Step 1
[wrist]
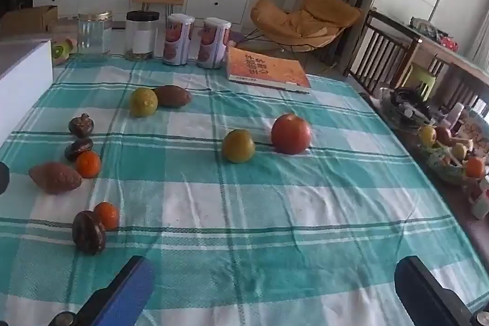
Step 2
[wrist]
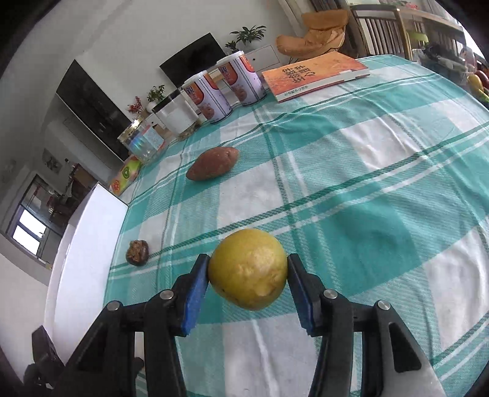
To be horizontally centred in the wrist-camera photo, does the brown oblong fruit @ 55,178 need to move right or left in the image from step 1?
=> Right.
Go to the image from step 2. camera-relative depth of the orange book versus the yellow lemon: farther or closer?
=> Farther.
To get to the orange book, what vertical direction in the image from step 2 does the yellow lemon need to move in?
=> Up.
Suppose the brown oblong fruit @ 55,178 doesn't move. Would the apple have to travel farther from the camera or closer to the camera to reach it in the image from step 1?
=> Closer.
